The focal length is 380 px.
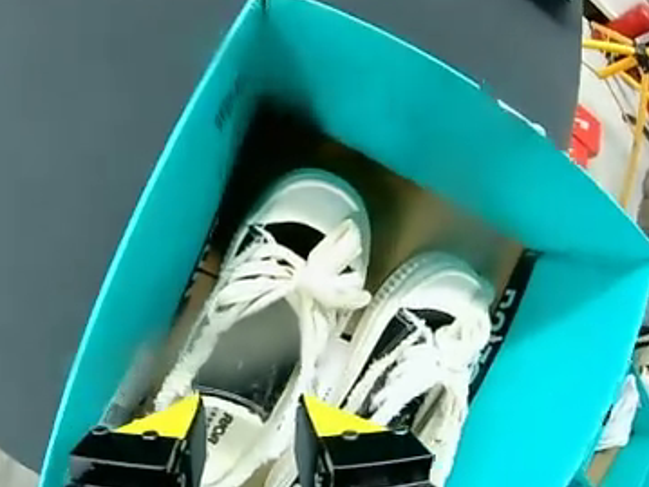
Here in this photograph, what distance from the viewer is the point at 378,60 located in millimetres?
163

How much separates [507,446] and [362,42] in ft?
0.907

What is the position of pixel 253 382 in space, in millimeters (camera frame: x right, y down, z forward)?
(-38, 78, 201)

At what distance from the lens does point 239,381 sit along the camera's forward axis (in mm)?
197

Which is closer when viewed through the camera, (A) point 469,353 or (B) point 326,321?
(B) point 326,321

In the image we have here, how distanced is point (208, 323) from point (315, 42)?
6.03 inches

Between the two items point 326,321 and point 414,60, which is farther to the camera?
point 326,321

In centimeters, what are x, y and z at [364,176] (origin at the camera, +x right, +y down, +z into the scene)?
(3.2, -5.3, 29.9)

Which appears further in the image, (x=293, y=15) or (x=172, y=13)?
(x=172, y=13)

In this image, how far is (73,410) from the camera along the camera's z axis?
125mm

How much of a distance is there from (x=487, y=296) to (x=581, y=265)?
91 millimetres

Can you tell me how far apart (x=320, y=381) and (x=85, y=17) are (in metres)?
0.391

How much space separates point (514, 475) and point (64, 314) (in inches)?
14.69

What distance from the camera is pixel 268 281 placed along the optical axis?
20.7 cm

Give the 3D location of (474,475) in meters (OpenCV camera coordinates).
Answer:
(0.126, 0.174, 0.241)

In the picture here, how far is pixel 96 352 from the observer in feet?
0.435

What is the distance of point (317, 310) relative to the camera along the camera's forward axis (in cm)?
21.3

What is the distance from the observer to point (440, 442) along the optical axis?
223 mm

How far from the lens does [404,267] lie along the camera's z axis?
294 mm

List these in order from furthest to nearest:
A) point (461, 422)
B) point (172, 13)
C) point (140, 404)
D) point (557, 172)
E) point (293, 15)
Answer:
point (172, 13) → point (140, 404) → point (461, 422) → point (557, 172) → point (293, 15)

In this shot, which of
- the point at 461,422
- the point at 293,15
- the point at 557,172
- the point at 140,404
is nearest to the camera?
the point at 293,15

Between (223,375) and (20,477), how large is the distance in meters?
1.354

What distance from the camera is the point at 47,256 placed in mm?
254
